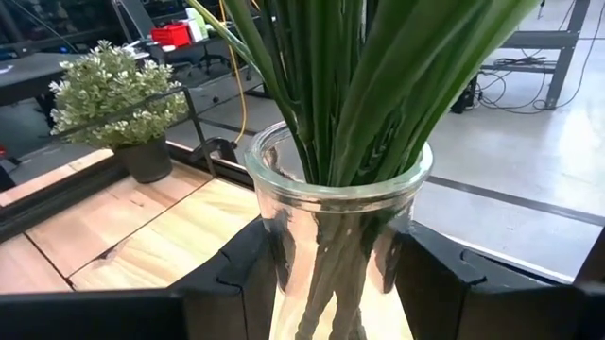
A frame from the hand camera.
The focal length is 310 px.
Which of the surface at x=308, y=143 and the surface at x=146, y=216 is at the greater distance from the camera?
The surface at x=146, y=216.
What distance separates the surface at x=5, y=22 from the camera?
Approx. 108.3 cm.
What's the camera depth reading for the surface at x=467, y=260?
Approx. 6.9 cm.
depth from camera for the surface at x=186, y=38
Approx. 224.4 cm.
